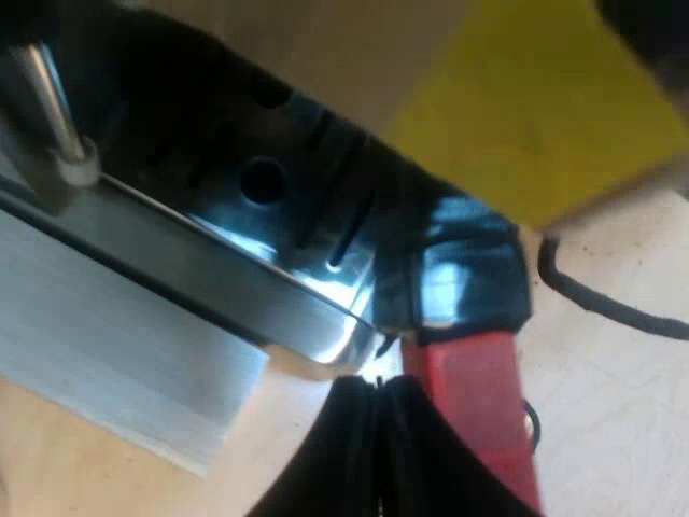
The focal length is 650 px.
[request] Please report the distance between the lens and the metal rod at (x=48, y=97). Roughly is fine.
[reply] 16 centimeters.
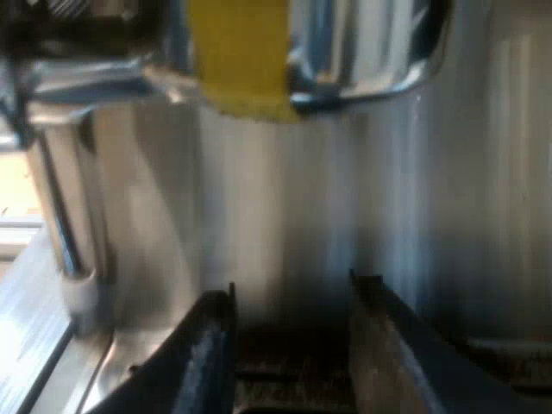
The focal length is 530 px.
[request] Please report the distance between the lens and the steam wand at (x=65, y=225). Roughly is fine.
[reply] 19 centimeters.
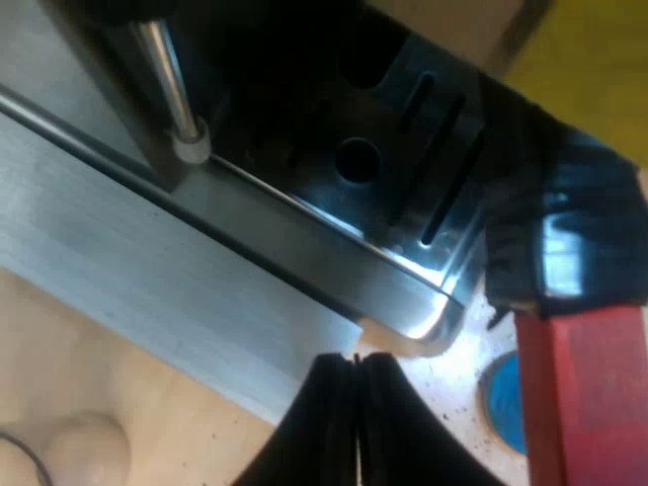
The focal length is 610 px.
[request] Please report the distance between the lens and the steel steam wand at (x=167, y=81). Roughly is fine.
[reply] 17 centimeters.
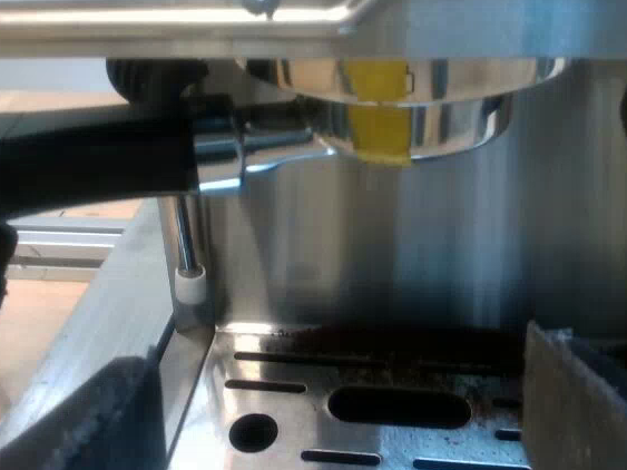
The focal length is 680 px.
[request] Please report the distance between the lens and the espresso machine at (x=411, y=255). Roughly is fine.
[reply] 28 centimeters.
